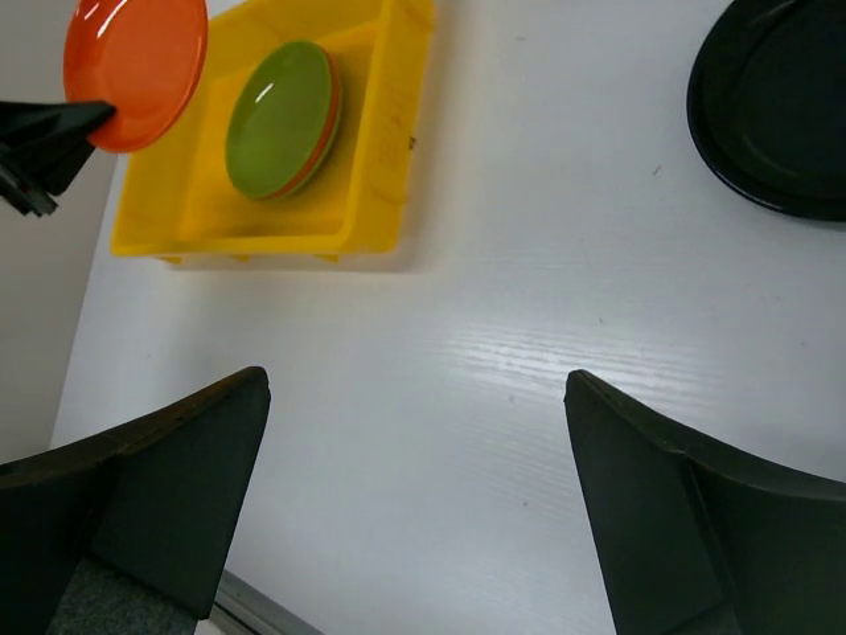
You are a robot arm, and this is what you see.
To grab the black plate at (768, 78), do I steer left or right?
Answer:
right
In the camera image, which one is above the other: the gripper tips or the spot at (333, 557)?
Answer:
the gripper tips
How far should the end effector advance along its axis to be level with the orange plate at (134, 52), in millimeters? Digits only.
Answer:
326
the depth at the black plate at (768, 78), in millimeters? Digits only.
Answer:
268
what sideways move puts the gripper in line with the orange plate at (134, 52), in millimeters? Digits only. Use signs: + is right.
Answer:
-229
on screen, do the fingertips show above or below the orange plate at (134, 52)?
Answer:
below
